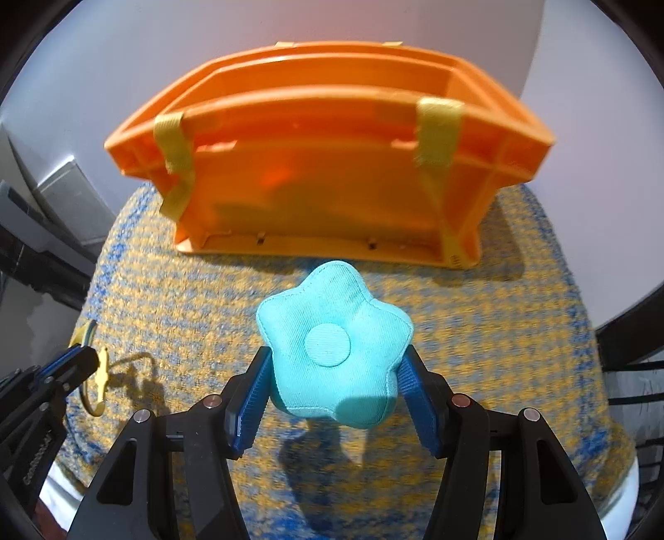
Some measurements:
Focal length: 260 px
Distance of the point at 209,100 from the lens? around 195 mm
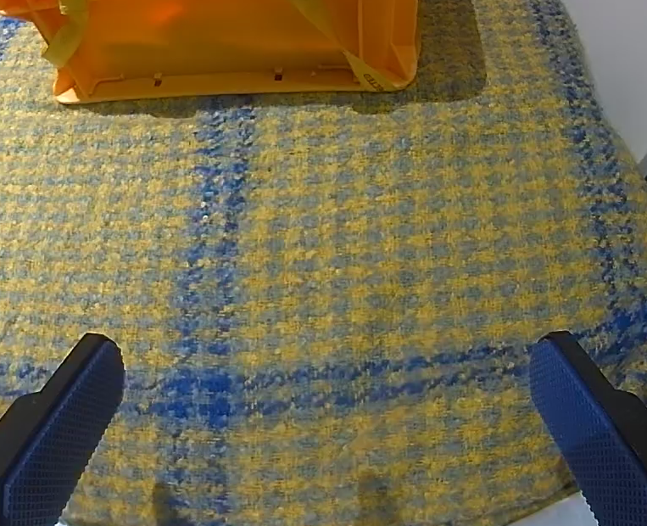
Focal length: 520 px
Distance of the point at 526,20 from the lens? around 376 mm
